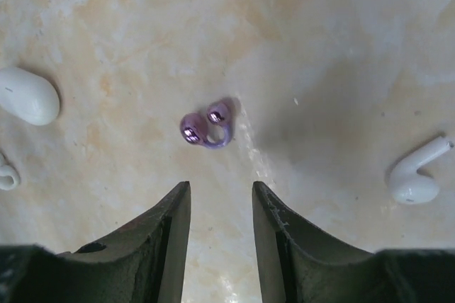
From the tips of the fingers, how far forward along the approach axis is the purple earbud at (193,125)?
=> ~37 mm
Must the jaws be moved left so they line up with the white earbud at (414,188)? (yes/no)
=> no
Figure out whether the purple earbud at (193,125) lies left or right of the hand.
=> left
